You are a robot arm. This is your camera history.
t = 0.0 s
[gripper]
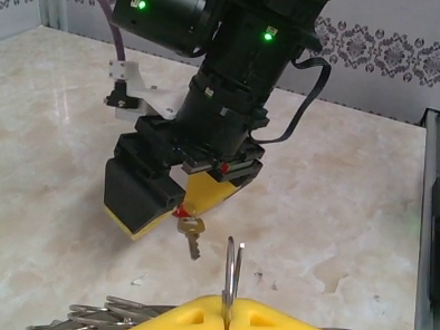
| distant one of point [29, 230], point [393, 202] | Point [393, 202]. |
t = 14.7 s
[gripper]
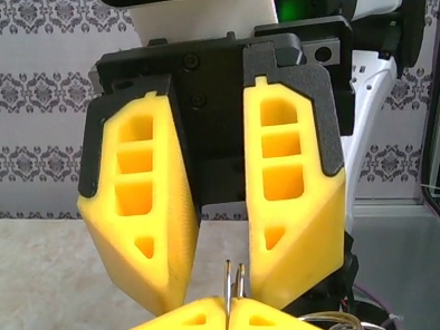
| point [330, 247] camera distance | 12 cm. |
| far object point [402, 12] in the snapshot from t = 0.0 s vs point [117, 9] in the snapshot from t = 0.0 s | Point [402, 12] in the snapshot from t = 0.0 s. |
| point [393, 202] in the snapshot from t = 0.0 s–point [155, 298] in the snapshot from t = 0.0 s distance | 28 cm. |
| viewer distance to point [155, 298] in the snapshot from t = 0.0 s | 35 cm. |
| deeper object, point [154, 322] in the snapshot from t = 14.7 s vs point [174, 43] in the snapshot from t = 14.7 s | Point [174, 43] in the snapshot from t = 14.7 s. |
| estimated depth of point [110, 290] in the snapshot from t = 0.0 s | 35 cm. |
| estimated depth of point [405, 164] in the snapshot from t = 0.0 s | 55 cm. |
